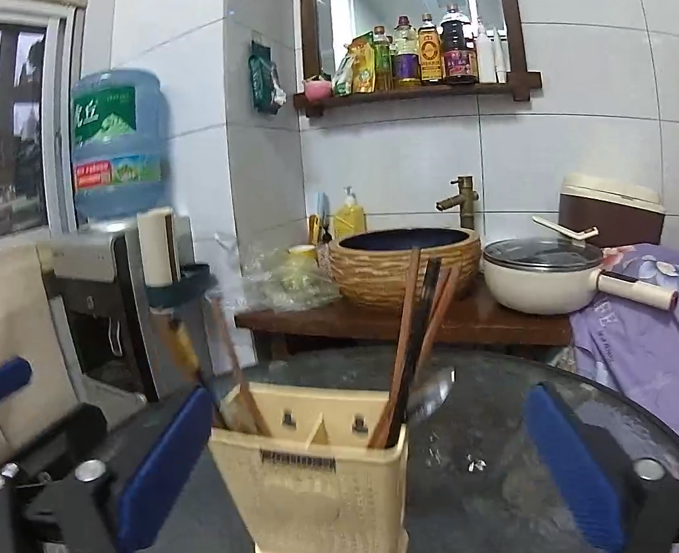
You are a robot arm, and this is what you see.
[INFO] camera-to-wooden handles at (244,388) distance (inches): 13
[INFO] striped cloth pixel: Not found
